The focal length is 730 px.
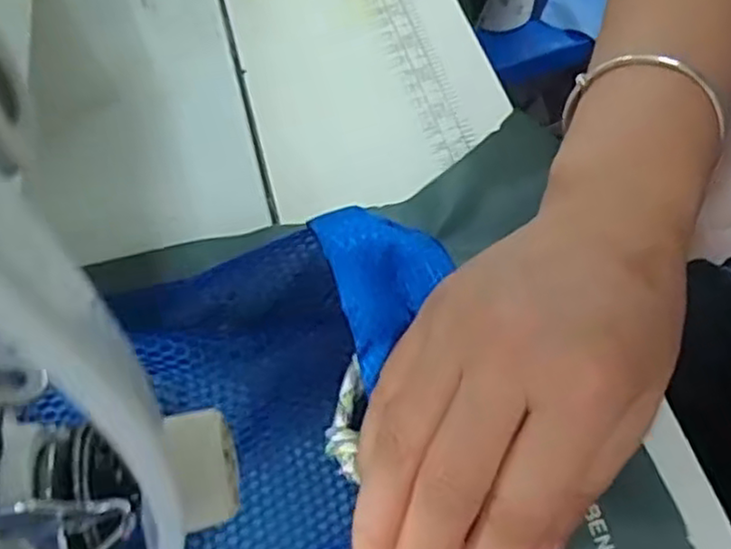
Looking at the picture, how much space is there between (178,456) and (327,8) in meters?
0.298

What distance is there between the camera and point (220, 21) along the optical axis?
38.3 centimetres

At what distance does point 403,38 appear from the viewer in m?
0.371

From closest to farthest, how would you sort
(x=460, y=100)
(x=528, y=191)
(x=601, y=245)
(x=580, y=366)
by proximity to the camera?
1. (x=580, y=366)
2. (x=601, y=245)
3. (x=528, y=191)
4. (x=460, y=100)

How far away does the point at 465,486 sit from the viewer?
20.2 cm

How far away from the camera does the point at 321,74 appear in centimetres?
35.3

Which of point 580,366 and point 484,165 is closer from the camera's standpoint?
point 580,366

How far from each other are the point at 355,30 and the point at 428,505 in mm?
254

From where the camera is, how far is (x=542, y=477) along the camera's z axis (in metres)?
0.196

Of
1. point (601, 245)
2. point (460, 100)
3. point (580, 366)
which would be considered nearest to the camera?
point (580, 366)

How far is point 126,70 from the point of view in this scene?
1.146 ft

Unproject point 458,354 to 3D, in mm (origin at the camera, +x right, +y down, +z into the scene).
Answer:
(27, 23, 209)

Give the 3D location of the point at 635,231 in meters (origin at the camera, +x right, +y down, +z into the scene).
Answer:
(0.088, -0.014, 0.228)

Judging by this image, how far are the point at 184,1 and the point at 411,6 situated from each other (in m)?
0.120

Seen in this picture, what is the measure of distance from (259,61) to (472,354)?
8.22 inches

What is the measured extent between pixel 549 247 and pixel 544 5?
0.591m

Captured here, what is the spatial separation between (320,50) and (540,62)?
386mm

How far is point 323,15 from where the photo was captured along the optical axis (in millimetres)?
376

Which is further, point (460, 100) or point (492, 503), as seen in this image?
point (460, 100)

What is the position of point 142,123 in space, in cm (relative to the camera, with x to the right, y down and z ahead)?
(-10.8, -7.4, 36.1)

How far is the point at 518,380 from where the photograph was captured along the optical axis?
0.198 metres

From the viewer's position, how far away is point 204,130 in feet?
1.248

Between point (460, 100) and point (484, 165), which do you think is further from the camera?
point (460, 100)
